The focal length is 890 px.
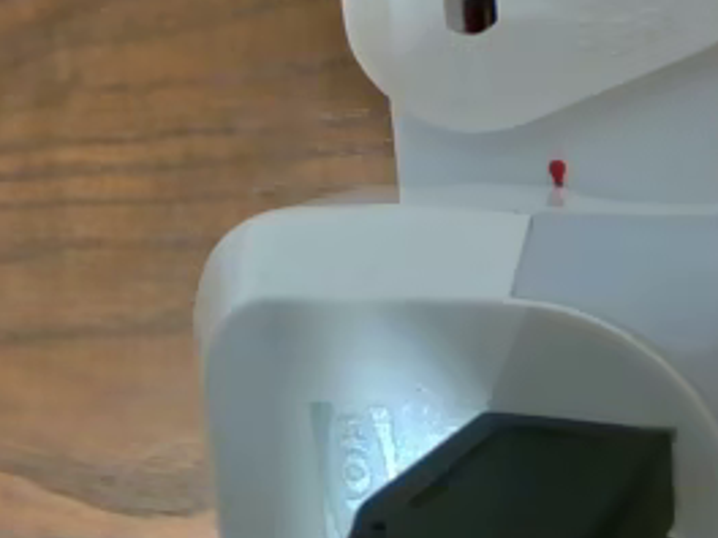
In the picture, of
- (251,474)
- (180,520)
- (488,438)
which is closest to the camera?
(488,438)

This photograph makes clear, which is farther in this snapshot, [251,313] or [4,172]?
[4,172]

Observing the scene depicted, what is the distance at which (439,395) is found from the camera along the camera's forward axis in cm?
7.8

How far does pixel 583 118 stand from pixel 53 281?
12.1 centimetres

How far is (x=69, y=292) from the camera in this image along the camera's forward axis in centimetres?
17.8

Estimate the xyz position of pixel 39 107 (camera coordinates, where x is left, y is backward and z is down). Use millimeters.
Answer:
(63, -171, -32)

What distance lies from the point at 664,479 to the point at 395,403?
0.024 m

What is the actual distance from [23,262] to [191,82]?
0.058m

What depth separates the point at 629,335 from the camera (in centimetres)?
7.2

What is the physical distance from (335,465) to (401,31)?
0.167 ft

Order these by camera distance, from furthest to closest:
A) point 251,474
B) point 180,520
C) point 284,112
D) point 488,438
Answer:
point 180,520
point 284,112
point 251,474
point 488,438

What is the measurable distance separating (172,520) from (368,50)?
0.374 feet

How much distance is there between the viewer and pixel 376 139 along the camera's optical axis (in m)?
0.141

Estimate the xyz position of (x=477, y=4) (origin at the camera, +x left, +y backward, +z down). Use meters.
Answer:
(-0.014, -0.101, -0.031)

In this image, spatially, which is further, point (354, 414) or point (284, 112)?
point (284, 112)

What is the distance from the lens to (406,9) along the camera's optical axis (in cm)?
10.3

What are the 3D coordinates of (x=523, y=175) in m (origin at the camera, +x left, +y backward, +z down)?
(-0.020, -0.105, -0.011)

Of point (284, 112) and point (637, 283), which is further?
point (284, 112)

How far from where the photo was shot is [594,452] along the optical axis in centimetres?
6.6

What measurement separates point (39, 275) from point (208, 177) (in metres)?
0.049

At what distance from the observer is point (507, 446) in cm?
6.8

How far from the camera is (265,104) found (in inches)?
5.85

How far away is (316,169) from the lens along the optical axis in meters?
0.147
